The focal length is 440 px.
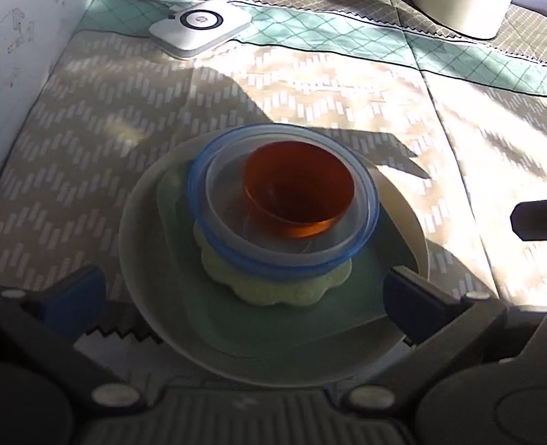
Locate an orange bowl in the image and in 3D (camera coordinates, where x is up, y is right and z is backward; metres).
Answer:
(297, 192), at (0.018, 0.015, -0.271)

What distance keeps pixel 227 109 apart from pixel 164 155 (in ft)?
0.291

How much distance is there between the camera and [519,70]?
1.588 feet

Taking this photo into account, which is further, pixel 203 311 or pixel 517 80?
pixel 517 80

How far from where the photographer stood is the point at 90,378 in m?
0.066

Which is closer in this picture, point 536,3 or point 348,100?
point 348,100

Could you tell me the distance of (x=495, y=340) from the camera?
0.088m

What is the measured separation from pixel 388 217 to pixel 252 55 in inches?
8.67

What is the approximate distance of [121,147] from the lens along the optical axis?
30.9 centimetres

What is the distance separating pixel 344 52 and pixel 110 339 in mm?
359

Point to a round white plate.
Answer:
(150, 251)

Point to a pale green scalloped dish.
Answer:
[273, 292]

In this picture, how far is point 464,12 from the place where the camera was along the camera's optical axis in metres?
0.504

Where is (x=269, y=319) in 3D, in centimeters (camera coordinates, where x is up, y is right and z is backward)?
(-5.4, -0.2, -23.8)

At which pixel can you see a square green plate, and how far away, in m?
(320, 310), 0.247 m

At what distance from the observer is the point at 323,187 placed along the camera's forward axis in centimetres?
26.5

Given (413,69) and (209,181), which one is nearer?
(209,181)

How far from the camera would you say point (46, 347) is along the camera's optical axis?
7.4 cm

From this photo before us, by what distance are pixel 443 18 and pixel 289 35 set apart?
0.252 m

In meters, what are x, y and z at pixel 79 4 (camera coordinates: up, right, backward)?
(0.216, -0.195, -0.369)

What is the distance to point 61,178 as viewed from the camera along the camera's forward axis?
0.283 m
